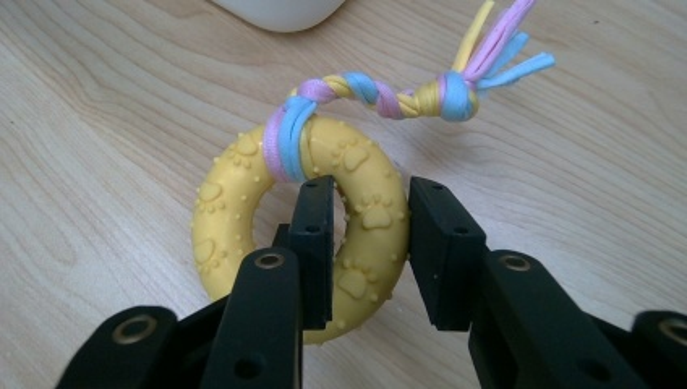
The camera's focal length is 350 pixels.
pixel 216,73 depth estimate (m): 0.178
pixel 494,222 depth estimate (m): 0.153
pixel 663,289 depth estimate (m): 0.144
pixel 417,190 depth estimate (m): 0.095
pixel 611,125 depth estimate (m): 0.166
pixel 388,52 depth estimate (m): 0.179
